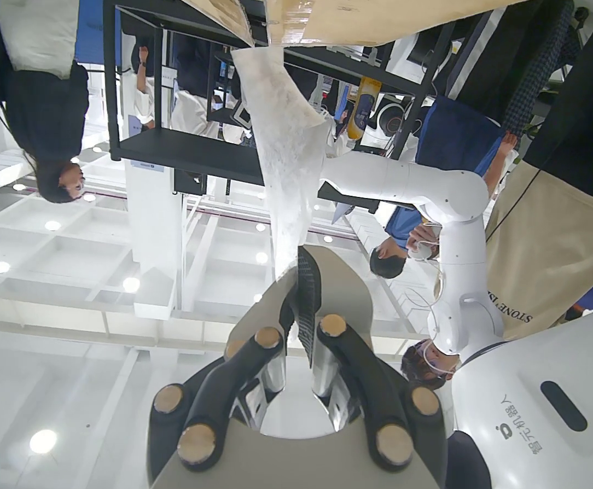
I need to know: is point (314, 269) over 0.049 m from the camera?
yes
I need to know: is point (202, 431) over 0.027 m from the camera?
yes
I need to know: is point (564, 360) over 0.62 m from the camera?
no
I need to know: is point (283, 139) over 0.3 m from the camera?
no
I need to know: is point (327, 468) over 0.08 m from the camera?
no
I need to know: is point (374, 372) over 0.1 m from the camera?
no
